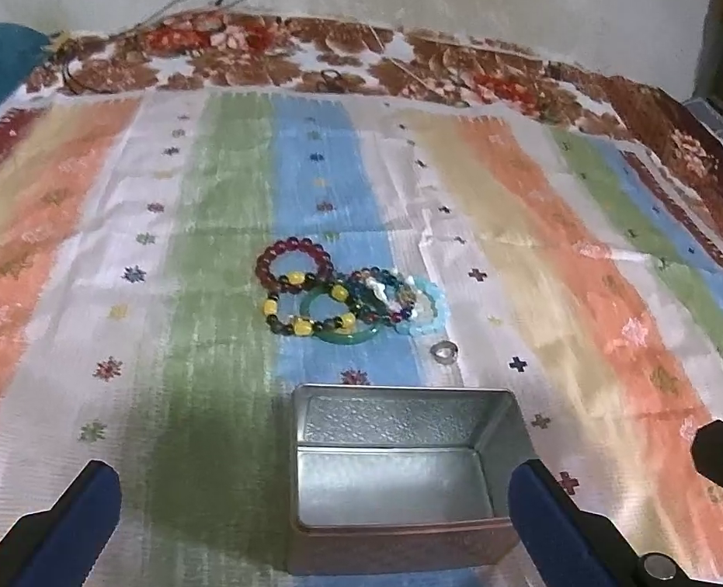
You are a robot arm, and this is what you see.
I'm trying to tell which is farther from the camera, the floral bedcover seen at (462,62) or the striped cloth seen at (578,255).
The floral bedcover.
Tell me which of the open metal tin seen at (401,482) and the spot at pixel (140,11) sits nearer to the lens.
The open metal tin seen at (401,482).
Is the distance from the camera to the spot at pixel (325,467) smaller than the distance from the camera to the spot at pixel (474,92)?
Yep.
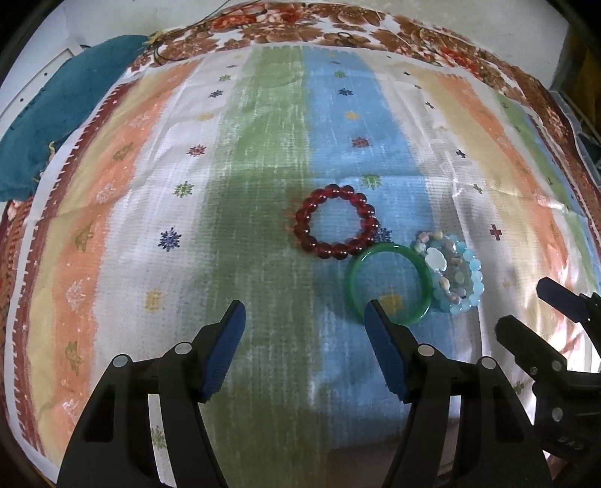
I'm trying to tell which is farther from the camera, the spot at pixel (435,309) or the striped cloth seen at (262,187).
The striped cloth seen at (262,187).
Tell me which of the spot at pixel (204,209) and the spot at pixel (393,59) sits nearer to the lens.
The spot at pixel (204,209).
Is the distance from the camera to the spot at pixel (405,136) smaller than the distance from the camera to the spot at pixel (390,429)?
Nope.
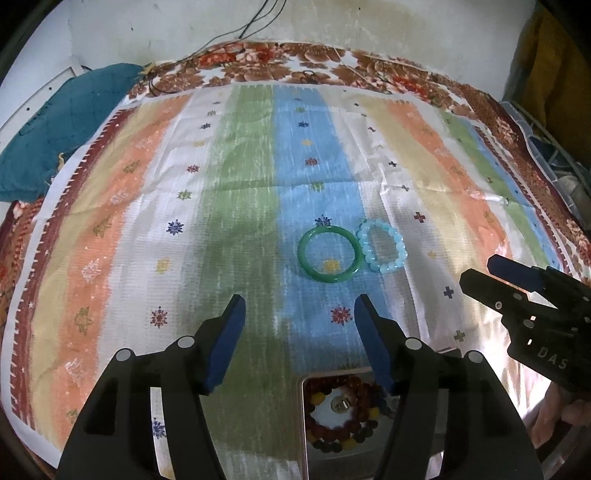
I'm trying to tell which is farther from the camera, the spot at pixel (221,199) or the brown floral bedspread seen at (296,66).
The brown floral bedspread seen at (296,66).
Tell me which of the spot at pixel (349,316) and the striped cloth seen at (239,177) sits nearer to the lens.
The spot at pixel (349,316).
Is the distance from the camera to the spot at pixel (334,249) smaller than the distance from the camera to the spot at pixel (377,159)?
Yep.
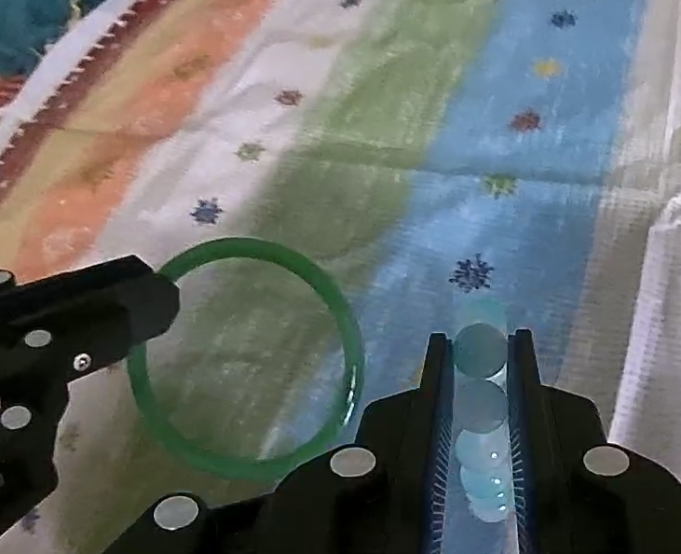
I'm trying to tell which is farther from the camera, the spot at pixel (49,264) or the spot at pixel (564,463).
The spot at pixel (49,264).
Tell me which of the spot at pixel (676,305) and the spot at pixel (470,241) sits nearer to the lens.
The spot at pixel (676,305).
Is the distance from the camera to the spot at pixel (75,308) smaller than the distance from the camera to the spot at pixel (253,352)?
Yep.
